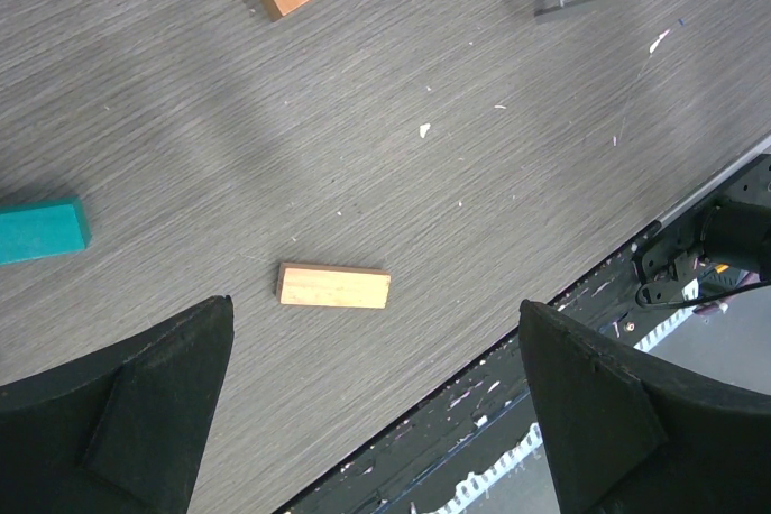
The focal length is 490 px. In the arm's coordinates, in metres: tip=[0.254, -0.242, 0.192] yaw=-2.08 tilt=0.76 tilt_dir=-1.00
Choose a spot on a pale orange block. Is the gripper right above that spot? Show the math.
Pale orange block: at (311, 284)
Where the gripper would land: (262, 221)
Error right in the image ~ 0.027 m
Error up in the image ~ -0.041 m
Image right, in the arm's axes = (cos(yaw), sin(yaw)) = (cos(-2.08), sin(-2.08)) = (-0.487, -0.873)
Image up, in the arm's axes = (-sin(yaw), cos(yaw)) = (0.873, -0.487)
Move = error right * image right + error up * image up = 0.027 * (-0.487, -0.873) + (-0.041) * (0.873, -0.487) = (-0.049, -0.004) m
New position = tip + move = (0.254, -0.242) + (-0.049, -0.004) = (0.205, -0.246) m
Length of the move = sqrt((-0.049)**2 + (-0.004)**2) = 0.049 m
Lined up (within 0.02 m)? 0.049 >= 0.02, so no
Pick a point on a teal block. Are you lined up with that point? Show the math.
Teal block: at (37, 230)
Where the gripper would land: (262, 221)
Error right in the image ~ -0.114 m
Error up in the image ~ 0.006 m
Image right, in the arm's axes = (cos(yaw), sin(yaw)) = (cos(-2.08), sin(-2.08)) = (-0.487, -0.873)
Image up, in the arm's axes = (-sin(yaw), cos(yaw)) = (0.873, -0.487)
Move = error right * image right + error up * image up = -0.114 * (-0.487, -0.873) + 0.006 * (0.873, -0.487) = (0.061, 0.097) m
New position = tip + move = (0.254, -0.242) + (0.061, 0.097) = (0.315, -0.145) m
Length of the move = sqrt(0.061**2 + 0.097**2) = 0.115 m
Lined up (within 0.02 m)? 0.115 >= 0.02, so no
